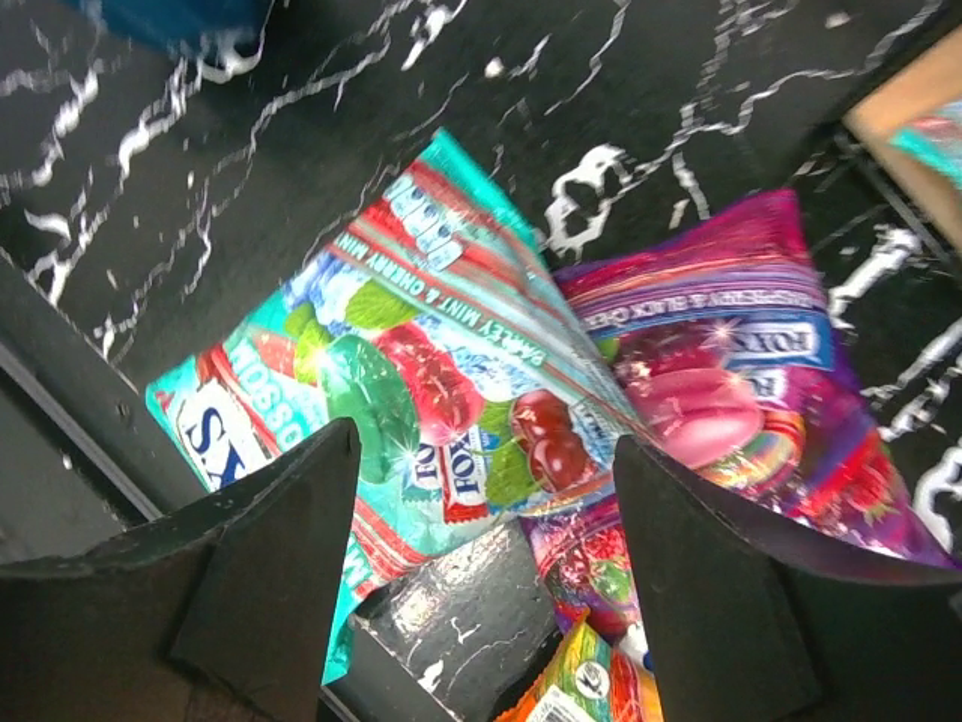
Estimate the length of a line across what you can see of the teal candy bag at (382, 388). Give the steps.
Actual span ≈ 11.1 cm
Edges: (302, 269), (480, 532)
Span in pixels = √((480 - 302)² + (532 - 269)²) = 318 px
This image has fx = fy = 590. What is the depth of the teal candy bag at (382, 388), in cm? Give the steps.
Depth = focal length × actual span / span in pixels = 590 × 11.1 / 318 = 20.6 cm
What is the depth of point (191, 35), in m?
0.212
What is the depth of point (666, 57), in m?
0.219
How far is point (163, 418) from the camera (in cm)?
23.4
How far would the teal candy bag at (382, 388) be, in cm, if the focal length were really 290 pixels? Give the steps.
Depth = focal length × actual span / span in pixels = 290 × 11.1 / 318 = 10.1 cm
